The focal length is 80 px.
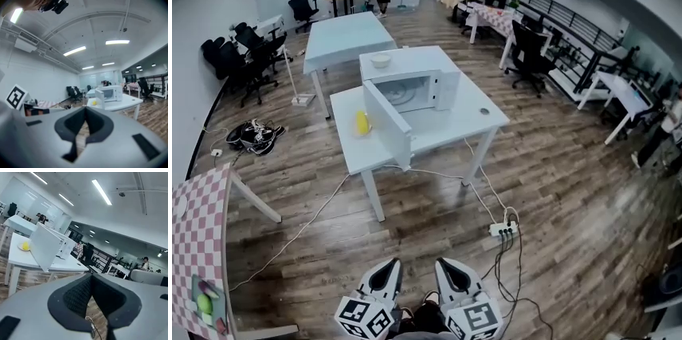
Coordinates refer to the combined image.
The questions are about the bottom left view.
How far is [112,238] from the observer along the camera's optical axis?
5292 millimetres

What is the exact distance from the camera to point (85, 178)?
2467 millimetres

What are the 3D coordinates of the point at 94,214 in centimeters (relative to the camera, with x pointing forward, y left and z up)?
(445.5, -64.1, 266.0)

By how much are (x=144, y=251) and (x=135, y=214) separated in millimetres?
3224

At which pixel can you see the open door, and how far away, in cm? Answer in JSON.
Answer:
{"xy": [43, 246], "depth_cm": 54.3}

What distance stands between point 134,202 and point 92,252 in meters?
2.843

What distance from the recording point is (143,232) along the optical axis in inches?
101.92

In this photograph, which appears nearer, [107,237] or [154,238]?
[154,238]

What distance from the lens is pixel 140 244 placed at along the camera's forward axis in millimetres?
4617

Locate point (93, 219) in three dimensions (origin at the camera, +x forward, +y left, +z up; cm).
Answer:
(446.6, -60.0, 231.9)

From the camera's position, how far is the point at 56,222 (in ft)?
17.937

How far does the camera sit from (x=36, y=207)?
13.474 feet

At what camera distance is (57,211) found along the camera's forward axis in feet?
16.629

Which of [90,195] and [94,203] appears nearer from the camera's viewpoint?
[90,195]

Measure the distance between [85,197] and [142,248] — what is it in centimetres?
545.8

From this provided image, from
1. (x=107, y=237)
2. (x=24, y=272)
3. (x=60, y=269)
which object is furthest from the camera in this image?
(x=107, y=237)

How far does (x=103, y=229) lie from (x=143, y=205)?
234.6 centimetres

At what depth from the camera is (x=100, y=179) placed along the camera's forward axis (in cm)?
214.0
